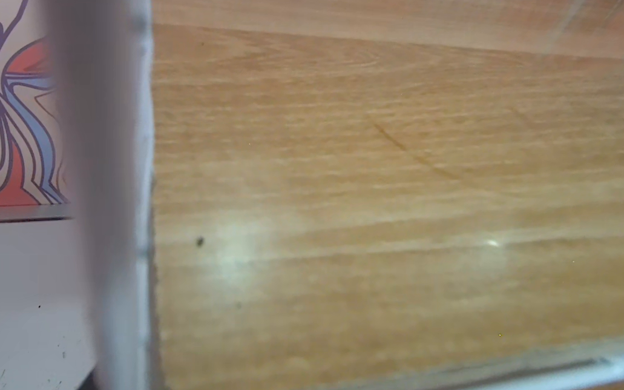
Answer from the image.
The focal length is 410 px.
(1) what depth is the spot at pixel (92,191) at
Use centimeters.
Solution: Approx. 7.1 centimeters
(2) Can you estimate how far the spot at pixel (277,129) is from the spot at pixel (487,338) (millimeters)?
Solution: Approx. 57 millimeters
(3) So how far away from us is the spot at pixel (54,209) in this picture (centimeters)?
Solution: Approx. 51.8 centimeters
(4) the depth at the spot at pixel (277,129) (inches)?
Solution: Approx. 4.0 inches
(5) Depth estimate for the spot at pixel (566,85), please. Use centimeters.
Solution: Approx. 16.2 centimeters
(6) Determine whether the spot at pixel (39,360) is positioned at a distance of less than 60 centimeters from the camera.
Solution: Yes
